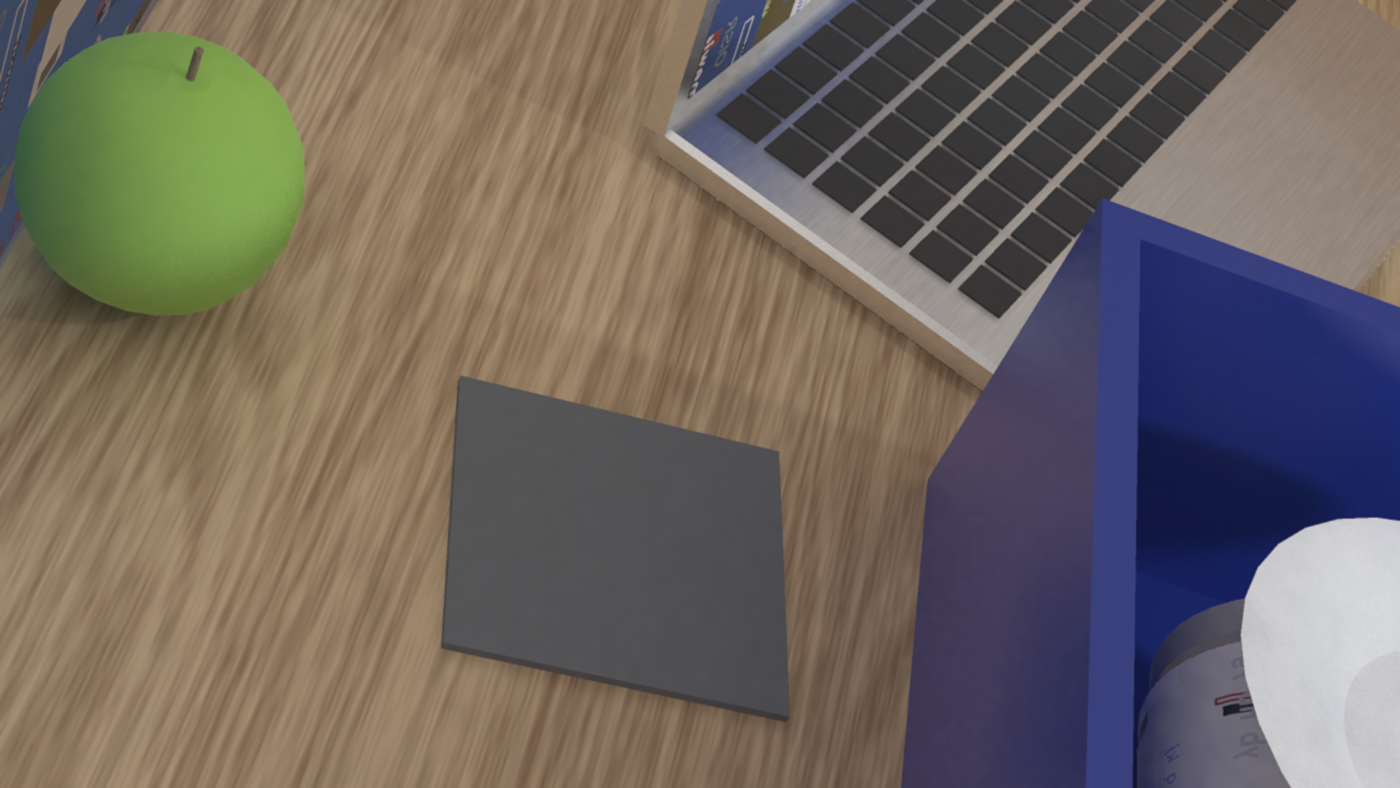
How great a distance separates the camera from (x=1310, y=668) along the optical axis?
29.26 inches

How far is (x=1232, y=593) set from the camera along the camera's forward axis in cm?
87.6

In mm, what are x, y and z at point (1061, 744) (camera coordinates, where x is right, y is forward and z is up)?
(83, 673, -80)

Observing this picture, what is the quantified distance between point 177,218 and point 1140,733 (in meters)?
0.290

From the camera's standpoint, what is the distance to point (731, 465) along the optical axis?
0.845 meters

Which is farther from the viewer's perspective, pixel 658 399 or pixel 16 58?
pixel 16 58

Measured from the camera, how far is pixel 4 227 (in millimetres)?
1394

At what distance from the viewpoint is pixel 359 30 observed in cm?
92.0

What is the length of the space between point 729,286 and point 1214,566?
169 mm

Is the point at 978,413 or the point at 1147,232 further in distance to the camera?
the point at 978,413

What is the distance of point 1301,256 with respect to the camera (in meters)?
0.994

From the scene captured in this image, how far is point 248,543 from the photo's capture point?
0.768 meters

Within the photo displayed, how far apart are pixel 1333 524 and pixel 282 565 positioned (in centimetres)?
27.9

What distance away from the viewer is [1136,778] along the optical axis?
0.818 m

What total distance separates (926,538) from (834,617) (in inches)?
1.78

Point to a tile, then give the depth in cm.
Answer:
(616, 551), 80.8 cm

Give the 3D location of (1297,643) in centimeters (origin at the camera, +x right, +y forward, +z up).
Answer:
(15.1, 74.6, -6.3)

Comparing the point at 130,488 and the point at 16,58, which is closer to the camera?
the point at 130,488
